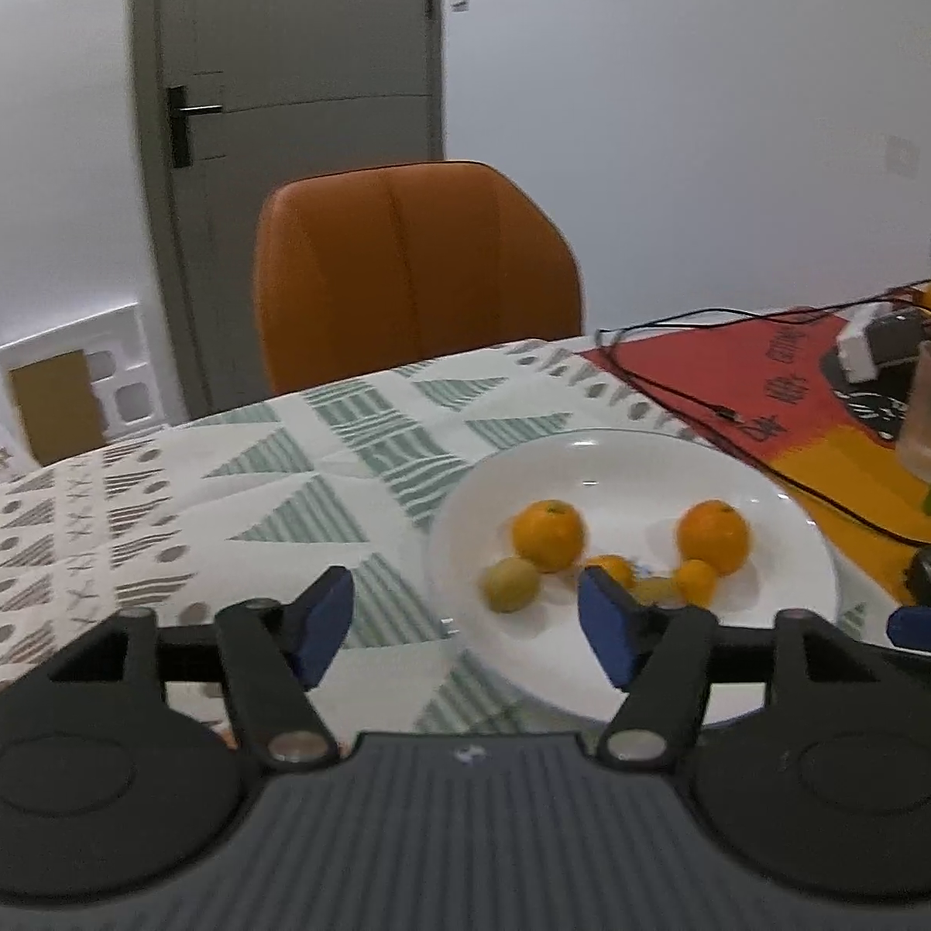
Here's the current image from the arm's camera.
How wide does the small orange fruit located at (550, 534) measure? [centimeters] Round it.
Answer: Approx. 4 cm.
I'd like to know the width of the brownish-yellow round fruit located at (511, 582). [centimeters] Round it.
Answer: Approx. 3 cm.
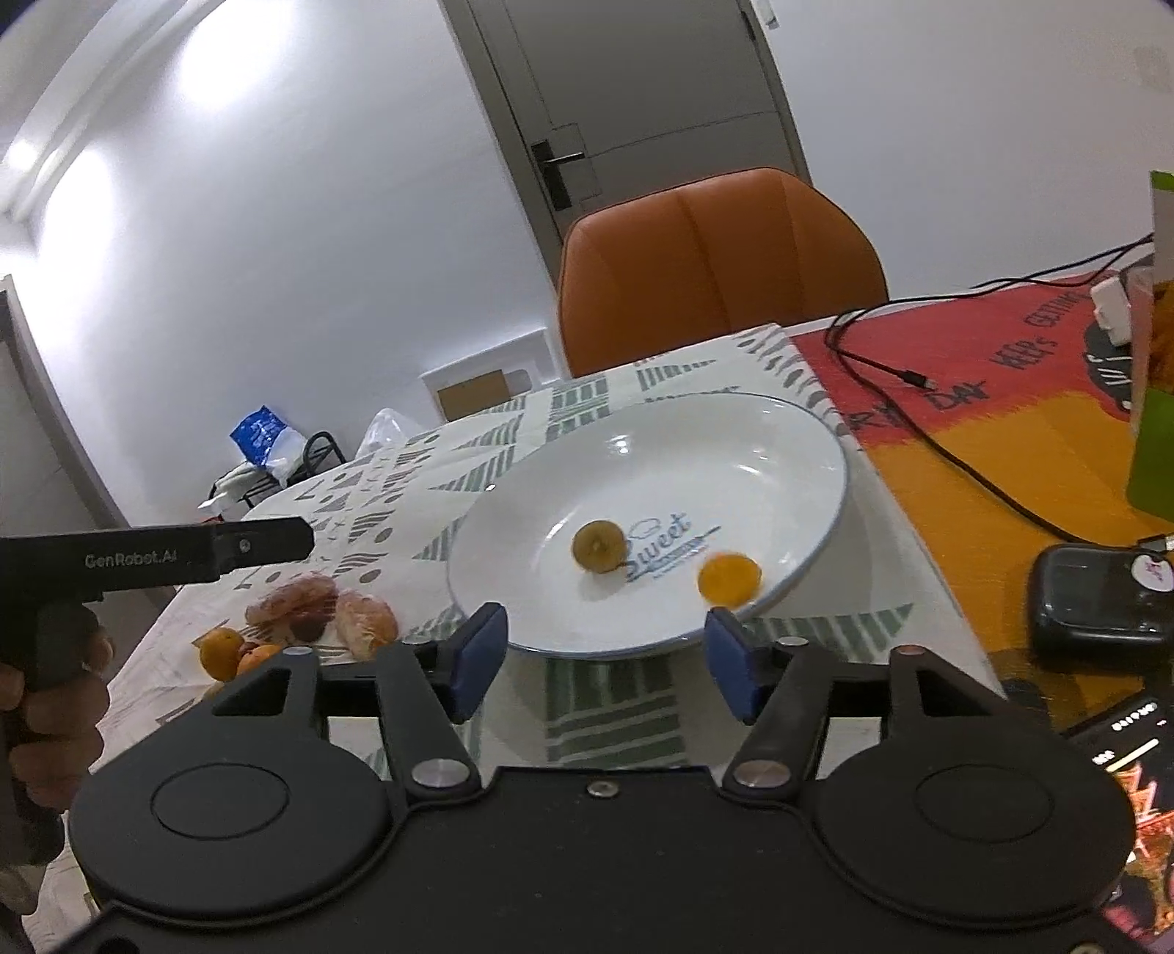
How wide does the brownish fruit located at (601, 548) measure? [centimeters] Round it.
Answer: Approx. 3 cm.
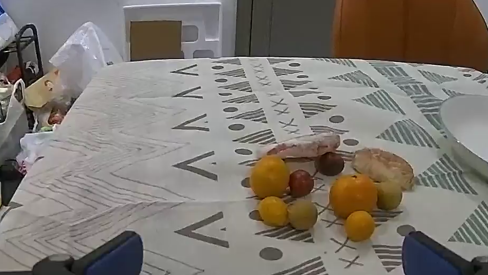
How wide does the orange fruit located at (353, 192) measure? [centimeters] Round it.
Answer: Approx. 4 cm.
